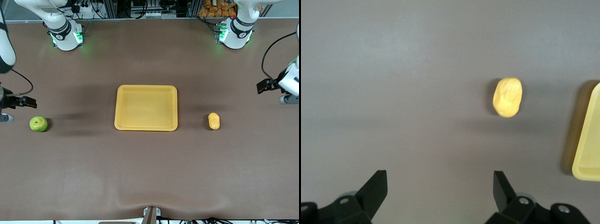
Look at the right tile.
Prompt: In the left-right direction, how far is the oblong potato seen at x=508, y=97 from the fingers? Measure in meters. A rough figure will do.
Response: right 0.13 meters

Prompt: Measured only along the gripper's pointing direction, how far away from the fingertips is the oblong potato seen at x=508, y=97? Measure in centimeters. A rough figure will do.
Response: approx. 22 centimeters

